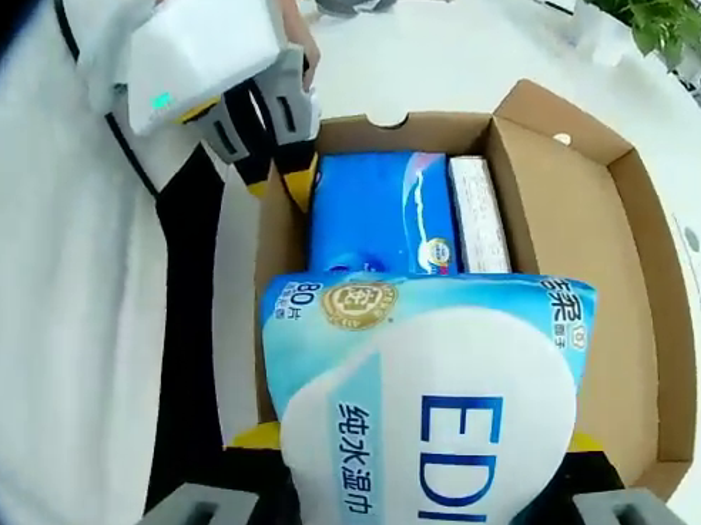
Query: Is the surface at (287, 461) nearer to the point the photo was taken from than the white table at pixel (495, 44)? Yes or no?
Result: Yes
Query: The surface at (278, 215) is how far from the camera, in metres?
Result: About 0.196 m
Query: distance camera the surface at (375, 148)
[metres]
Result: About 0.214 m
